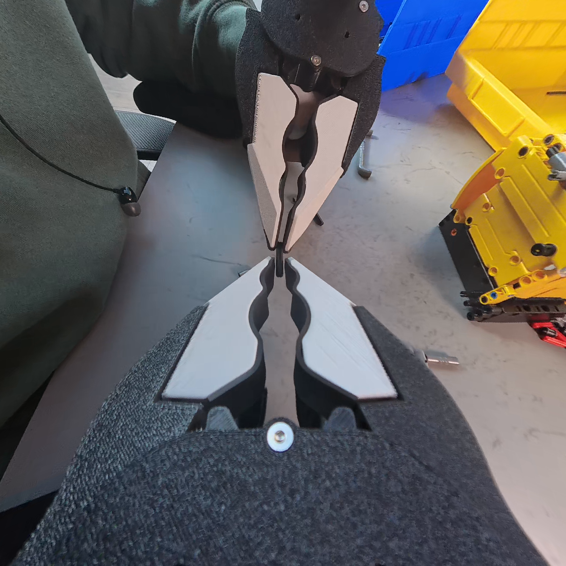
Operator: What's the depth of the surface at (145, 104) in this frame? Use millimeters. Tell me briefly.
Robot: Seen from the camera, the surface at (145, 104) lies at a depth of 295 mm.
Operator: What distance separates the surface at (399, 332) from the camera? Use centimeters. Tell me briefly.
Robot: The range from the camera to the surface at (399, 332) is 18.8 cm.
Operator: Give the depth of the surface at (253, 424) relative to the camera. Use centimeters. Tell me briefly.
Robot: In this image, the depth of the surface at (253, 424) is roughly 15.0 cm.
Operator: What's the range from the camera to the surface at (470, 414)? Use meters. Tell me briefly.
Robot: The estimated depth of the surface at (470, 414) from the camera is 0.165 m.
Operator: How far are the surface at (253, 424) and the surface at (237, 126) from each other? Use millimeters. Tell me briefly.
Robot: Going straight from the surface at (253, 424) to the surface at (237, 126) covers 297 mm.
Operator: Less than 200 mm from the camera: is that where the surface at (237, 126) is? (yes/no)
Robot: no
